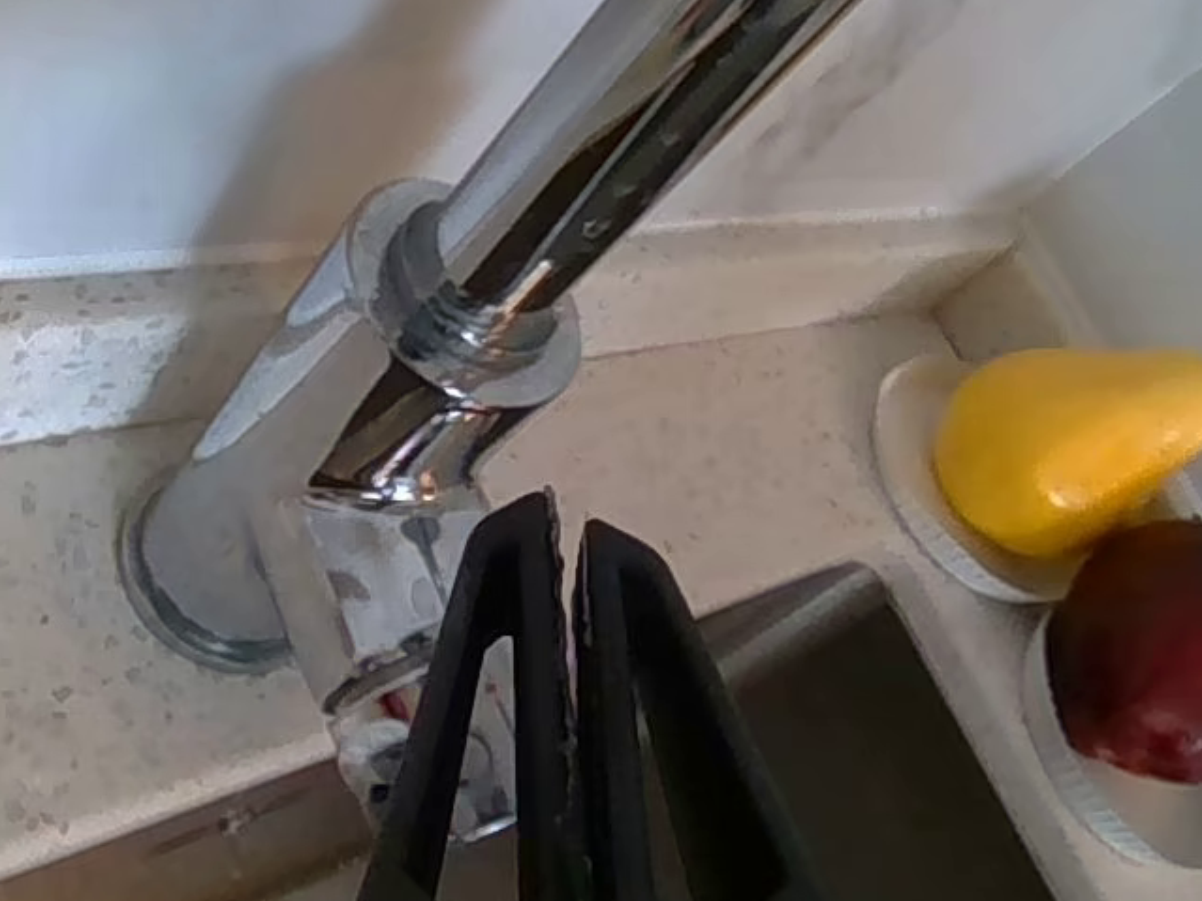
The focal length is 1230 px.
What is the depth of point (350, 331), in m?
0.226
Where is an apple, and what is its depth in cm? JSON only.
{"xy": [1184, 651], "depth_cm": 40.2}
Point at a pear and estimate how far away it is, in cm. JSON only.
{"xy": [1080, 444], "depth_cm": 42.5}
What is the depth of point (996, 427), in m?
0.441
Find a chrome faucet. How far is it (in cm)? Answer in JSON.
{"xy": [433, 395], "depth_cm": 21.9}
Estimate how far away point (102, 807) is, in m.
0.260
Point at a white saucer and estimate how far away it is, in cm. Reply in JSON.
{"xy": [1146, 807], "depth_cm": 42.8}
